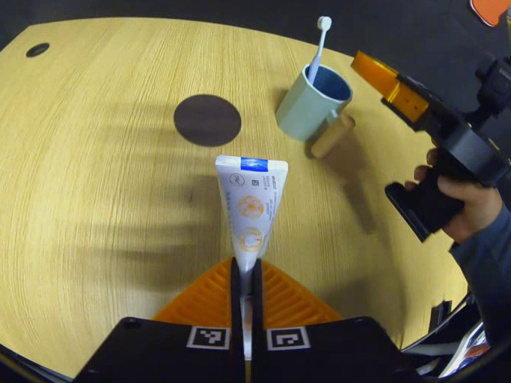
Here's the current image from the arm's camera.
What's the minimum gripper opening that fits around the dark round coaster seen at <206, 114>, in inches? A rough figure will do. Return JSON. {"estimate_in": 4}
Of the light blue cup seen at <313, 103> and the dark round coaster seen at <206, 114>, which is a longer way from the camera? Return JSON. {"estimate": "dark round coaster"}
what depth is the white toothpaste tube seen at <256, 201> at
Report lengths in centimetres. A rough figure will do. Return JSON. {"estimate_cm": 13}
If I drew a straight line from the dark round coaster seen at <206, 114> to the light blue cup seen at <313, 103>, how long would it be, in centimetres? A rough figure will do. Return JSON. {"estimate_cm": 15}
